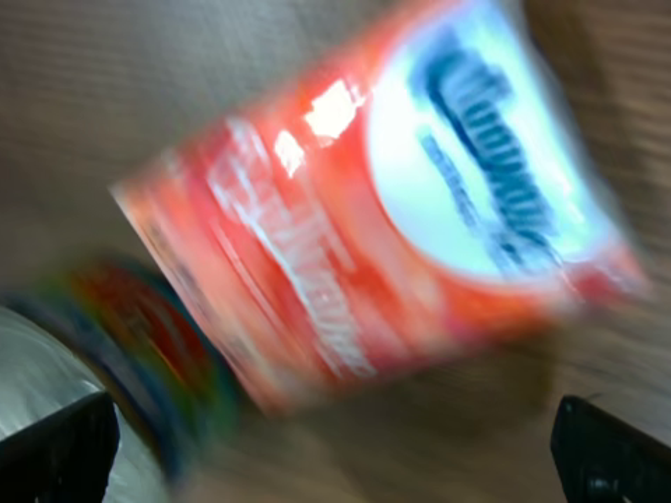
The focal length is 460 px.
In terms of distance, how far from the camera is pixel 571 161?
5.4 centimetres

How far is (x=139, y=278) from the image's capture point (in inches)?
4.49

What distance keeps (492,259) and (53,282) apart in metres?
0.100

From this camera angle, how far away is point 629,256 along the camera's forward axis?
0.084 meters

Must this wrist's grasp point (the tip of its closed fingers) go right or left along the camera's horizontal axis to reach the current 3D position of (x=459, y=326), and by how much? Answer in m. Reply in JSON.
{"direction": "right", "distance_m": 0.018}

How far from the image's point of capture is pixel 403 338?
69 mm

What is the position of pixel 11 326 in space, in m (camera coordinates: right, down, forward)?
(-0.068, 0.016, 0.095)

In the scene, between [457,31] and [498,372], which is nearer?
[457,31]

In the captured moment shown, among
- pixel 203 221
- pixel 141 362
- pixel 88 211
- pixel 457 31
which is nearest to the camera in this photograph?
pixel 457 31

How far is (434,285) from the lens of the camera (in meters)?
0.064

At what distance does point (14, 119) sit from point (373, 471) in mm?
134

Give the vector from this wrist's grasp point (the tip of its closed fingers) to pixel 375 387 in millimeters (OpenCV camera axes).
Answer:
(10, 0, 19)

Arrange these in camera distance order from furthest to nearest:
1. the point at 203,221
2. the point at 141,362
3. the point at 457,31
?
1. the point at 141,362
2. the point at 203,221
3. the point at 457,31

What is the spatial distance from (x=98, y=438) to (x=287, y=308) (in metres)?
0.049

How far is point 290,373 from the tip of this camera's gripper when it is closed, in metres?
0.021

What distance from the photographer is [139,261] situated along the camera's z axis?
0.400 feet

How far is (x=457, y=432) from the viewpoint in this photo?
11.1cm

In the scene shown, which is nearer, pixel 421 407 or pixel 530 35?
pixel 530 35

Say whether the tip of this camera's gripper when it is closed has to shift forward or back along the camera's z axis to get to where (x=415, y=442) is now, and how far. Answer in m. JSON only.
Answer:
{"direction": "forward", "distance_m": 0.022}

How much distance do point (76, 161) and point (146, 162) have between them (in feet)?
0.071

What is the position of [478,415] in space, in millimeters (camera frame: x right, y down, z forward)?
(34, 39, 108)

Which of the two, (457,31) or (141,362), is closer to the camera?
(457,31)

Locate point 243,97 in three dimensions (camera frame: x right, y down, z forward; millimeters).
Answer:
(-19, -32, 95)

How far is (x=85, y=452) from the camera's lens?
0.083 metres

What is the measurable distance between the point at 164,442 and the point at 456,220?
0.080 meters

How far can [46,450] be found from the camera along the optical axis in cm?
7.3

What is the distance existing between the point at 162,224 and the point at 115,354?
3.7cm
